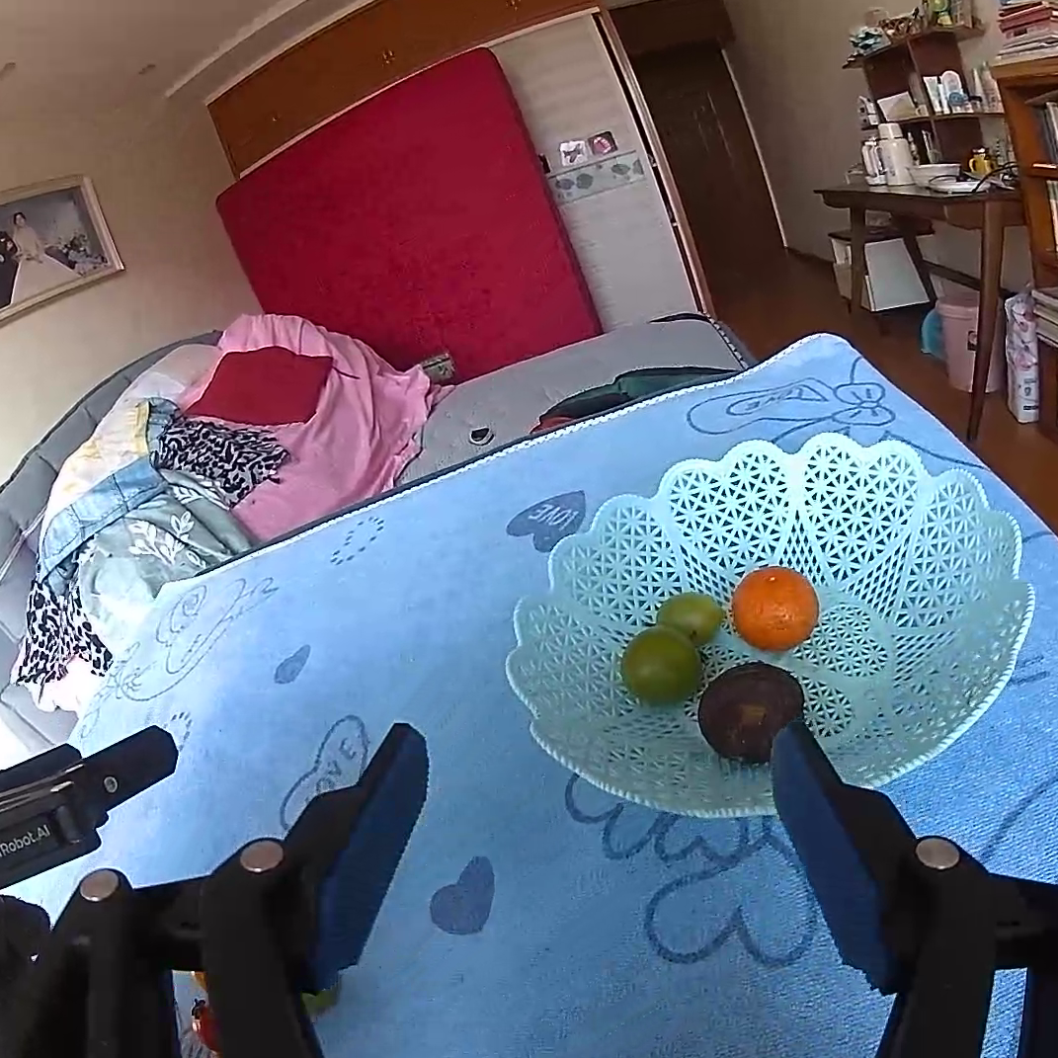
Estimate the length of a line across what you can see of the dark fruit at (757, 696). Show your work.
Physical size ≈ 4.0 cm
Endpoints: (717, 751), (779, 667)
Apparent size = √((779 - 717)² + (751 - 667)²) = 104 px
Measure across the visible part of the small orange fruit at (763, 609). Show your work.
Physical size ≈ 3.9 cm
Endpoints: (730, 609), (818, 609)
Apparent size = 818 - 730 = 88 px
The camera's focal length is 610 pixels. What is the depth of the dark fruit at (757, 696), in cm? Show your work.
Distance = focal length × physical size / apparent size = 610 × 4.0 / 104 = 23.5 cm
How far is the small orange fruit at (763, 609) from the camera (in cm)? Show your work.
Distance = focal length × physical size / apparent size = 610 × 3.9 / 88 = 27.0 cm
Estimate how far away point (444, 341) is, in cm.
296.1
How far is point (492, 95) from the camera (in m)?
2.243
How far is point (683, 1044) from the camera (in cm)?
15.6
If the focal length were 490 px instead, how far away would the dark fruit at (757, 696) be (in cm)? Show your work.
Distance = focal length × physical size / apparent size = 490 × 4.0 / 104 = 18.8 cm
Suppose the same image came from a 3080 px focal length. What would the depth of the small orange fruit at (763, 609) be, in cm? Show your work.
Distance = focal length × physical size / apparent size = 3080 × 3.9 / 88 = 136.5 cm
